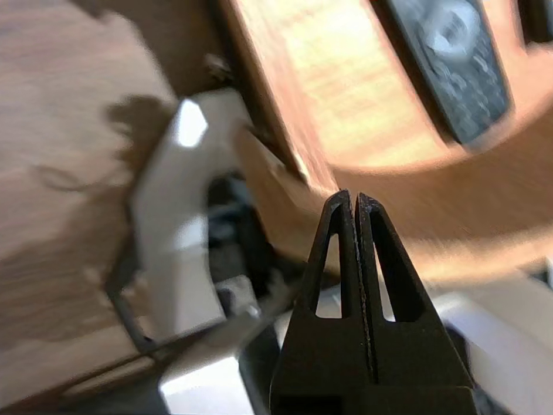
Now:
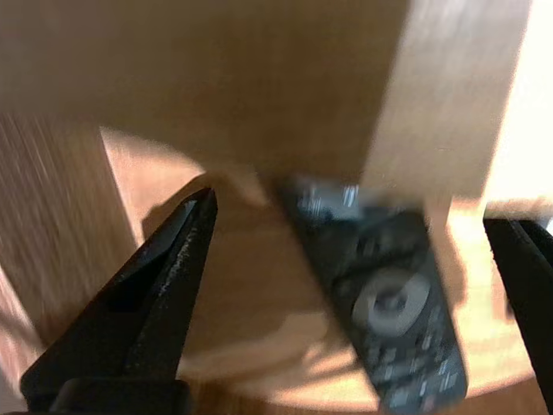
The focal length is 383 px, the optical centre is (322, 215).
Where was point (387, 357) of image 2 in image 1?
[443, 85]
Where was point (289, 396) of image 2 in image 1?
[375, 162]
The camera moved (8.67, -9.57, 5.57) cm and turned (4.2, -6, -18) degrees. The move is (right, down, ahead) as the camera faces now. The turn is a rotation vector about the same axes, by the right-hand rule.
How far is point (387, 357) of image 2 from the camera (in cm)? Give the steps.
Same point in image 1: (443, 85)
Lens distortion: small
Corrected for the turn = (443, 85) rotated by (-4.2, 6, 18) degrees = (517, 161)
Parallax in y = 161 - 357 = -196 px
Pixels from centre = 161 - 215 = -54 px
Depth = (focal length * move down - pixels from centre * move ahead) / parallax = (383 * (-9.57) - (-54) * 5.57) / (-196) = (-3665.31 - (-300.78)) / (-196) = -3364.53 / (-196) = 17.2 cm
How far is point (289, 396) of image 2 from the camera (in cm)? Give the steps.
Same point in image 1: (375, 162)
Lens distortion: small
Corrected for the turn = (375, 162) rotated by (-4.2, 6, 18) degrees = (425, 215)
Parallax in y = 215 - 396 = -181 px
Pixels from centre = 215 - 215 = 0 px
Depth = (focal length * move down - pixels from centre * move ahead) / parallax = (383 * (-9.57) - 0 * 5.57) / (-181) = (-3665.31 - 0) / (-181) = -3665.31 / (-181) = 20.3 cm
